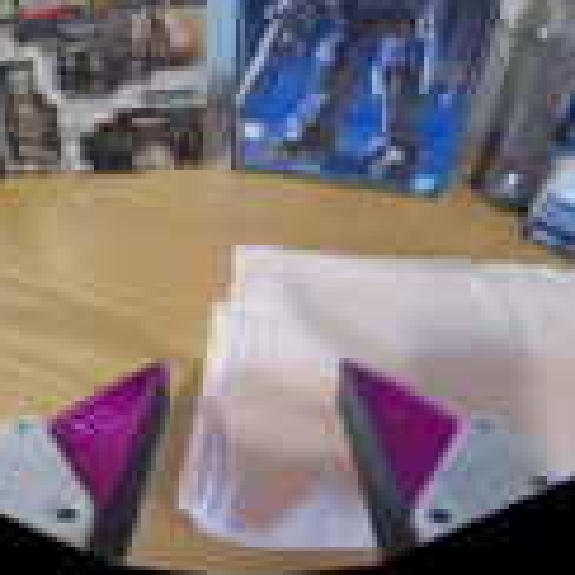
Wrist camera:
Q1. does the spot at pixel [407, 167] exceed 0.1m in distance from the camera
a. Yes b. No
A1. a

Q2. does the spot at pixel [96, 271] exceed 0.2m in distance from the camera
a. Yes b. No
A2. a

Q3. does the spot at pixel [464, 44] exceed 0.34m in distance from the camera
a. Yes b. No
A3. b

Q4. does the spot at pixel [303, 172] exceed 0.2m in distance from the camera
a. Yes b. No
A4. a

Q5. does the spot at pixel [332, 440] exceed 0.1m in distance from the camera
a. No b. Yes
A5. b

